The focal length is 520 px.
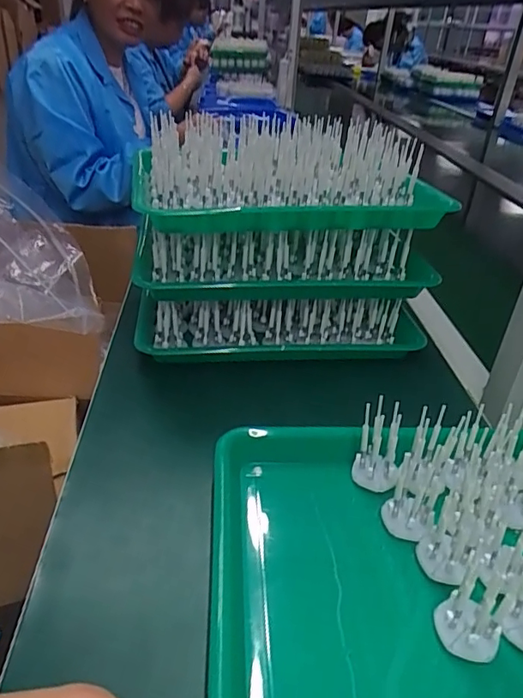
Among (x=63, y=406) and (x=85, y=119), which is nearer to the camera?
(x=63, y=406)

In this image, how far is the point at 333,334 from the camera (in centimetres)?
61.5

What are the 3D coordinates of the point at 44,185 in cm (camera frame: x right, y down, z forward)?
(-48.9, -36.8, 116.5)

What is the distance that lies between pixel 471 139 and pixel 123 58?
1948 mm

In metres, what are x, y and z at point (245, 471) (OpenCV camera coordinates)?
(-0.014, 0.107, 0.452)

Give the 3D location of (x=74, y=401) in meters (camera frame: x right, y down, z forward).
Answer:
(-0.304, 0.085, 0.839)

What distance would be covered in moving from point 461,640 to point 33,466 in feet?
1.48

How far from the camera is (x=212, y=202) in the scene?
1.726 ft

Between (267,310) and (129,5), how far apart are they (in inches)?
34.87

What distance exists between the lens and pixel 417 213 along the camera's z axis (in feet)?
1.70

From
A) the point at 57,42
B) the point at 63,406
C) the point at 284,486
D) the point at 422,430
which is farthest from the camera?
the point at 57,42

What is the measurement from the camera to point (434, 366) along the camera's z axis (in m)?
0.59

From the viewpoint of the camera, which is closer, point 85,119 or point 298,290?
point 298,290

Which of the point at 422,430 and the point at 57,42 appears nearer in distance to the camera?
the point at 422,430

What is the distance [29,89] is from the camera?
109.1 centimetres

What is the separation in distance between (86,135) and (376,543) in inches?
40.51

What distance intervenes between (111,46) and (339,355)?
1015 mm

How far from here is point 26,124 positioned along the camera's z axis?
43.61 inches

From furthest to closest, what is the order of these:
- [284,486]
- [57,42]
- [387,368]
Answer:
[57,42] > [387,368] > [284,486]

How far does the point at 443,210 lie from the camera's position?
1.717 ft

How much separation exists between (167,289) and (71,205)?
29.99 inches

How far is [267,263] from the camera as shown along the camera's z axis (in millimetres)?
562

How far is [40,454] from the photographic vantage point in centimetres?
56.2
